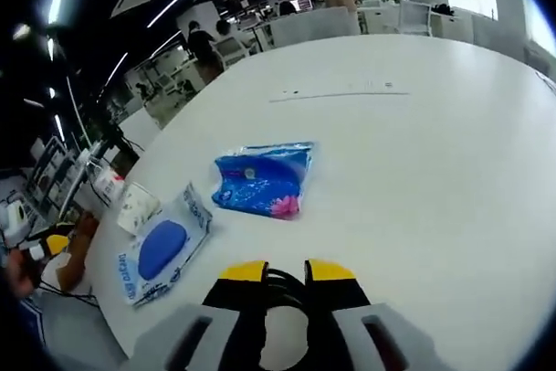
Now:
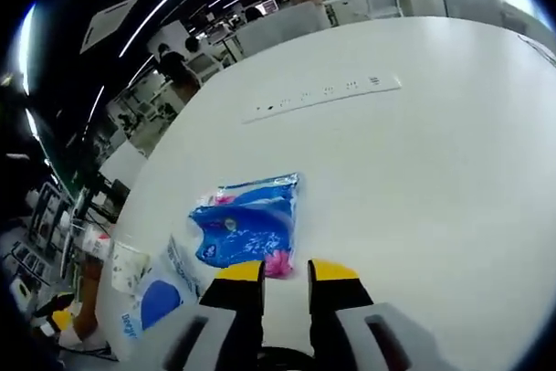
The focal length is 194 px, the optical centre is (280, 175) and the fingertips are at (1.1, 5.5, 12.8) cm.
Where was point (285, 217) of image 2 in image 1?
[300, 168]
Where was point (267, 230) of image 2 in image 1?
[282, 180]
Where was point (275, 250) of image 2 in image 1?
[286, 196]
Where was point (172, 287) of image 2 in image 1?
[180, 227]
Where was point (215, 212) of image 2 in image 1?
[238, 161]
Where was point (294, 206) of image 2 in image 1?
[308, 164]
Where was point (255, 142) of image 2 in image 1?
[278, 117]
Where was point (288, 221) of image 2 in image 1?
[302, 171]
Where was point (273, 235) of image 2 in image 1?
[287, 184]
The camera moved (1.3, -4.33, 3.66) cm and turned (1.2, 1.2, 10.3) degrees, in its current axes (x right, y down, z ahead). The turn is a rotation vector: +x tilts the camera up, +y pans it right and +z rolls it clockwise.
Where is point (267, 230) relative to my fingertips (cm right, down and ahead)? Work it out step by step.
Same point in image 1: (282, 180)
Lens distortion: small
Corrected for the turn = (282, 180) rotated by (-1.2, -1.2, -10.3) degrees = (279, 184)
Disparity in y = 184 - 230 = -46 px
Pixels from centre = 184 - 175 = 9 px
Depth = (focal length * move down - pixels from centre * move ahead) / disparity = (194 * (-4.33) - 9 * 3.66) / (-46) = (-840.02 - 32.94) / (-46) = -872.96 / (-46) = 19.0 cm
Right of the camera ~ -1.2 cm
Down from the camera ~ 5.6 cm
Offset = (right, down, depth) - fingertips = (-1.2, 5.6, 19.0) - (1.1, 5.5, 12.8) = (-2.3, 0.1, 6.2) cm
Between the fingers? no
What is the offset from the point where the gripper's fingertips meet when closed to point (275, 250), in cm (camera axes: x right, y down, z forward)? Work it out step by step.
Same point in image 1: (286, 196)
Lens distortion: too large to triangulate
Depth ~ 17.4 cm
Right of the camera ~ -0.5 cm
Down from the camera ~ 7.2 cm
Offset = (right, down, depth) - fingertips = (-0.5, 7.2, 17.4) - (1.1, 5.5, 12.8) = (-1.6, 1.7, 4.6) cm
Between the fingers? no
